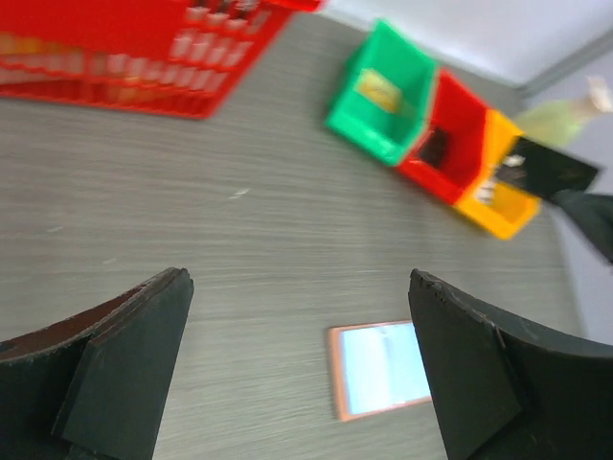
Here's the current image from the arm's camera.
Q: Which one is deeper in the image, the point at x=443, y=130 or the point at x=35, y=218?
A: the point at x=443, y=130
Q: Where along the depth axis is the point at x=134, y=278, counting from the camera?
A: around 14.4 inches
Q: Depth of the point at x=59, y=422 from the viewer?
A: around 2.7 inches
